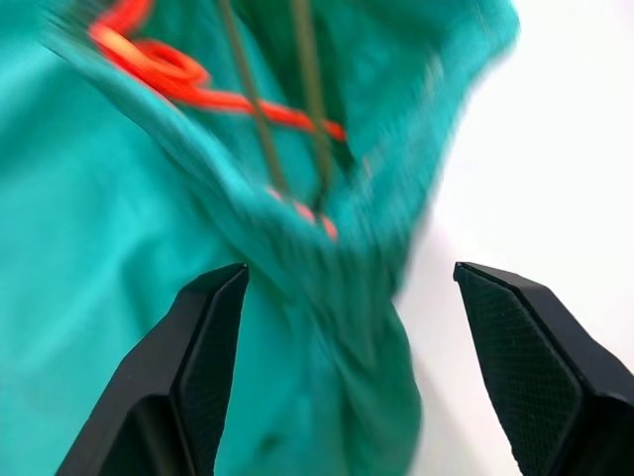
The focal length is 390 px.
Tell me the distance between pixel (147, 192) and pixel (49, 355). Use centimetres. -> 7.2
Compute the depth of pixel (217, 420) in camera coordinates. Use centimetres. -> 7.5
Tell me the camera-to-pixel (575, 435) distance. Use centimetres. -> 6.1
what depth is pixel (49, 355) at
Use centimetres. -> 14.6
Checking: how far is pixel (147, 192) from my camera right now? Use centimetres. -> 16.5
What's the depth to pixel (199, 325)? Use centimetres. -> 7.1
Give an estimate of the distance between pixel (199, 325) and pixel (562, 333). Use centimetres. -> 6.4
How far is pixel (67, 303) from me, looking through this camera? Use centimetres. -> 15.2
